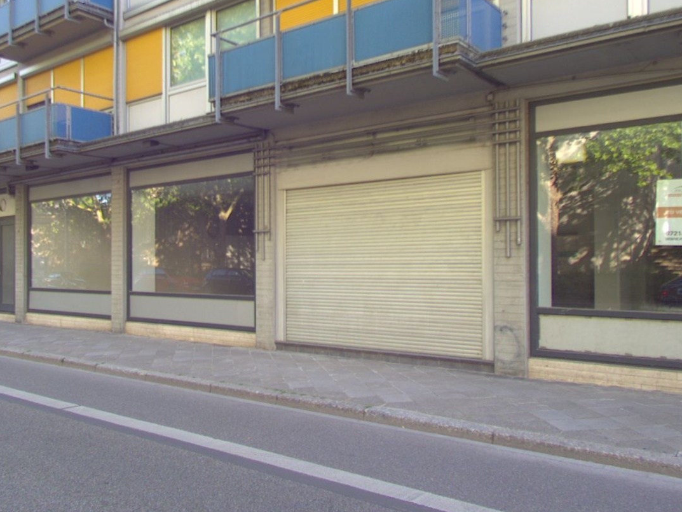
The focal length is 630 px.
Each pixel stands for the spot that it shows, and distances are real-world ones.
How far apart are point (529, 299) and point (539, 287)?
26 cm

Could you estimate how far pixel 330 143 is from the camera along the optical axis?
9.88m

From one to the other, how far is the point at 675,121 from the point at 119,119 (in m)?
9.68

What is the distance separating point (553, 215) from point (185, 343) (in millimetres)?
6548

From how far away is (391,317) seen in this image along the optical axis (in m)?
9.32

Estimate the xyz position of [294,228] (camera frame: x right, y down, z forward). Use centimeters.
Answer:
(-77, -43, 1032)

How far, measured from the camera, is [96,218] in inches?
650

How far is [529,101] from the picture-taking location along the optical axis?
27.1ft

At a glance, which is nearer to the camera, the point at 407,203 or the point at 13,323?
the point at 407,203

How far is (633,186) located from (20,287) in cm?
1383

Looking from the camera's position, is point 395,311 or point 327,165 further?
point 327,165

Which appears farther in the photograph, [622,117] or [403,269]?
[403,269]

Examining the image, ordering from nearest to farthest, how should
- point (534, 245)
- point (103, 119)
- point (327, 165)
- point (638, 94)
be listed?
point (638, 94)
point (534, 245)
point (327, 165)
point (103, 119)

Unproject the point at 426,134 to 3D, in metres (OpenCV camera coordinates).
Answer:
(1.15, -1.63, 9.04)

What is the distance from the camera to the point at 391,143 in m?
9.36

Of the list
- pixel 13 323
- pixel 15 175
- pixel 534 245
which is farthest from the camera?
pixel 13 323

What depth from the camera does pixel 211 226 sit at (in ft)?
66.7

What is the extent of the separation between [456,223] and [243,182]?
15.3ft

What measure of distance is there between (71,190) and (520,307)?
10.2 meters

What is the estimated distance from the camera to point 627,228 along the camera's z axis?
12.9m

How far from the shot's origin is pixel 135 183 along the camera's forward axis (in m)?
12.5

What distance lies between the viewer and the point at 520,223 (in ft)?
27.1

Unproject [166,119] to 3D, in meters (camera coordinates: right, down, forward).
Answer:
(-3.37, -2.58, 11.96)
